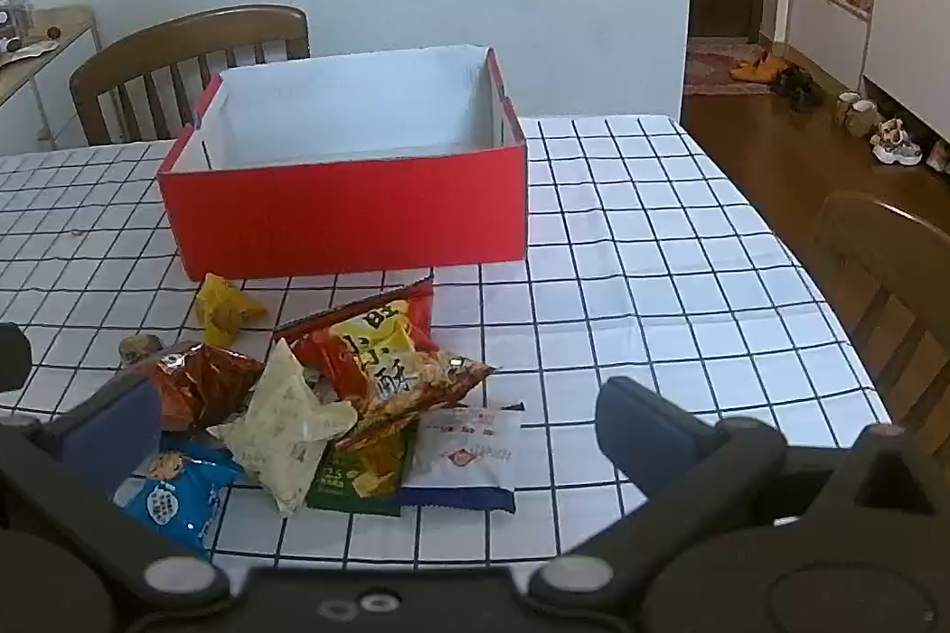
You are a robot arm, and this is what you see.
what sideways direction should the blue packet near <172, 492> move in to be centred in the image horizontally?
A. left B. right
B.
Robot gripper fingers open to 15 centimetres: is the red cardboard box near <438, 199> too wide to fit between them?
A. Yes B. No
A.
Does sliding the red cardboard box near <438, 199> across to the blue packet bring it closer to the camera or take it farther from the camera?
A. closer B. farther
A.
In the photo, is the blue packet further right or further left than the red cardboard box near <438, 199>?
A. left B. right
A.
To get to the red cardboard box near <438, 199>, does the blue packet need to travel up or down in the frame?
A. up B. down
A.
